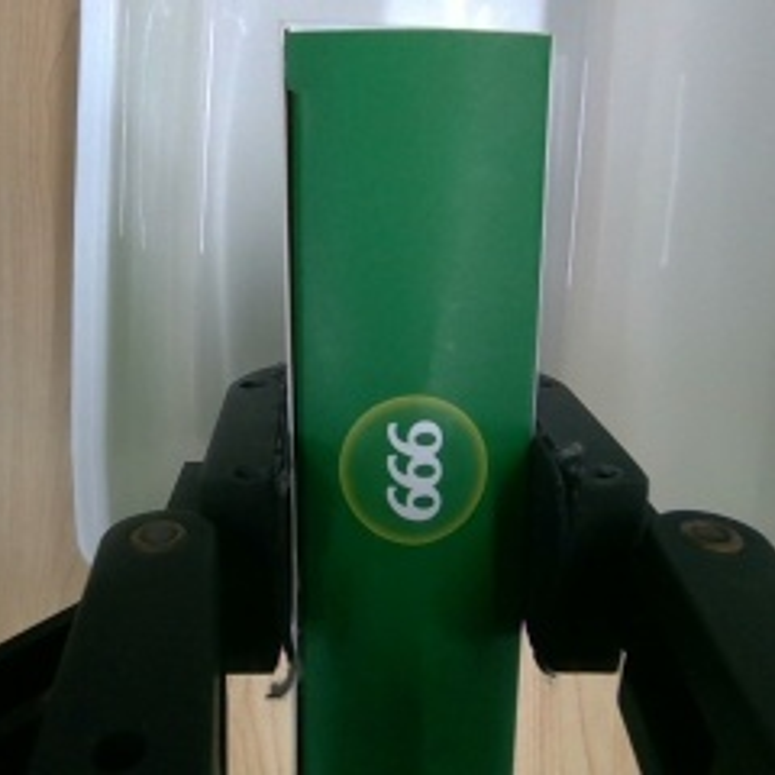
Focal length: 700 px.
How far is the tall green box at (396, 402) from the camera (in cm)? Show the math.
True size ≈ 2.8 cm
Edges: (295, 402), (531, 402)
Size in the image = 531 - 295 = 236 px
Depth = focal length * true size / size in the image = 700 * 2.8 / 236 = 8.3 cm
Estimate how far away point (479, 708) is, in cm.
9.1
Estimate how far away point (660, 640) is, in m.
0.068
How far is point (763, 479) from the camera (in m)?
0.181
